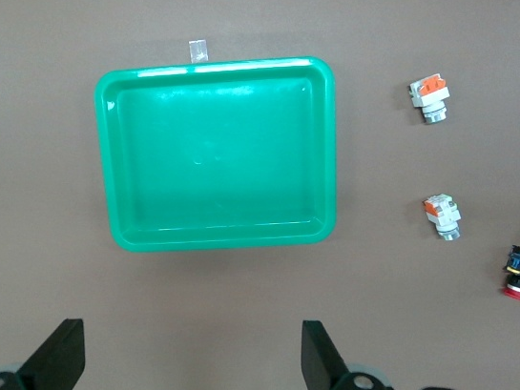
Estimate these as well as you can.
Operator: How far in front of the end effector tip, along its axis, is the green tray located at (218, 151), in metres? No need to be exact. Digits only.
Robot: 0.40
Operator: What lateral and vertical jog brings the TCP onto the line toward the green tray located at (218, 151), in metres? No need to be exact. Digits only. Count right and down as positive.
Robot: [0.01, -0.08]
